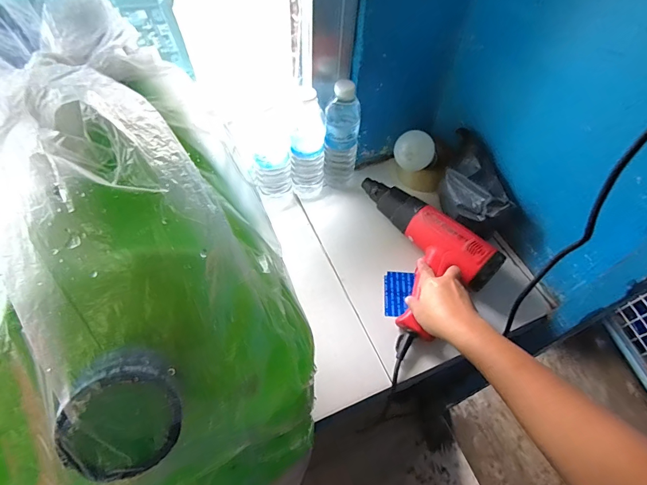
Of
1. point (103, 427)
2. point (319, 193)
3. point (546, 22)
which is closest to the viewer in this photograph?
point (103, 427)

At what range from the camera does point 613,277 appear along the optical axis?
18.70 inches

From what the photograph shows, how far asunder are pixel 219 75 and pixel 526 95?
0.439 meters

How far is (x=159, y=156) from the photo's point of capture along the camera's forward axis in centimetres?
14.1

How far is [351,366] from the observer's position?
53.5 cm

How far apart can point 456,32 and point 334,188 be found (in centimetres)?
32.2

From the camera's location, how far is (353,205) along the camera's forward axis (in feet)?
2.318

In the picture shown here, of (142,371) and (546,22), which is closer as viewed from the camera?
(142,371)

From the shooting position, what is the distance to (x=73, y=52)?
0.207 m

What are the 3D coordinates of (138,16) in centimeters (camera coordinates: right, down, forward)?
(-21.4, -26.1, 43.2)

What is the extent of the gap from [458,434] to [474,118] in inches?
42.68

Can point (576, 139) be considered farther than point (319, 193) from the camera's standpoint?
No

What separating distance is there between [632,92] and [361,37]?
33.9cm

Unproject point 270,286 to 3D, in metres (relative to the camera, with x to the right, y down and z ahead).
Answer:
(-0.027, 0.022, 0.188)

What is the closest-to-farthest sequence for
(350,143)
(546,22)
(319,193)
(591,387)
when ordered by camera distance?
(546,22)
(350,143)
(319,193)
(591,387)

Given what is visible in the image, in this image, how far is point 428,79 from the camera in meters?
0.645

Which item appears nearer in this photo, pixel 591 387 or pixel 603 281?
pixel 603 281

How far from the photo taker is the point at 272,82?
0.545 metres

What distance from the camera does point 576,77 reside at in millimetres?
464

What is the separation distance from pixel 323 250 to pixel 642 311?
128.7 centimetres

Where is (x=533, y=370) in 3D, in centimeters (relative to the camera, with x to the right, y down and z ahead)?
(21.4, 13.1, 38.2)

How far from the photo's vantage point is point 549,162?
1.782 feet

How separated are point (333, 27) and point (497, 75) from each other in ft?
0.840
